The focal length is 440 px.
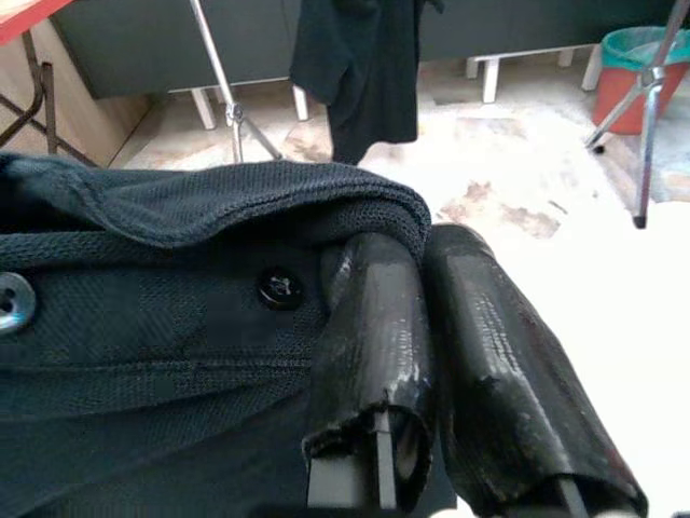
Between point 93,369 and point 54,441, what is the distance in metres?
0.03

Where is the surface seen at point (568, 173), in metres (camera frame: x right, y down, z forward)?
(0.651, -0.233, 1.282)

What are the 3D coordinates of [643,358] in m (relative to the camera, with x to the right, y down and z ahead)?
(0.629, 0.226, 0.926)

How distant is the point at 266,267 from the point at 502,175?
1329 millimetres

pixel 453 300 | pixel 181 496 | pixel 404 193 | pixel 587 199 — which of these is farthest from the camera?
pixel 587 199

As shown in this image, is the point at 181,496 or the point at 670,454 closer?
the point at 181,496

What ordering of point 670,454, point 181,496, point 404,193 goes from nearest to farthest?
point 404,193
point 181,496
point 670,454

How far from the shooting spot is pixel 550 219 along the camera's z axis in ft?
3.80

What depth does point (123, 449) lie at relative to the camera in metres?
0.10

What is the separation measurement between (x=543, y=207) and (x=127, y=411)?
1.25 metres

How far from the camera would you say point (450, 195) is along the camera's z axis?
1269 millimetres

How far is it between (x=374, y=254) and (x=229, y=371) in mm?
44

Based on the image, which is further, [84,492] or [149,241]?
[84,492]

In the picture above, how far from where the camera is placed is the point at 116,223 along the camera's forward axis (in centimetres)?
8.5

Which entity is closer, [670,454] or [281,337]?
[281,337]

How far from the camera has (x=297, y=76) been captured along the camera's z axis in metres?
0.98

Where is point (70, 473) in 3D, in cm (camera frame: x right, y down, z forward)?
(-6.7, 5.3, 10.5)

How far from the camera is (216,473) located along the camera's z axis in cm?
10.8

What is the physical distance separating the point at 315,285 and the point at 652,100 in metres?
1.29

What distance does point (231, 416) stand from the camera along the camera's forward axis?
0.313 feet

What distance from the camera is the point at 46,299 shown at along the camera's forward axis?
91 millimetres

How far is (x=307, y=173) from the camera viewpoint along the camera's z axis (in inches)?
3.37

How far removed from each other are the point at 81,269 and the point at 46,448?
47mm
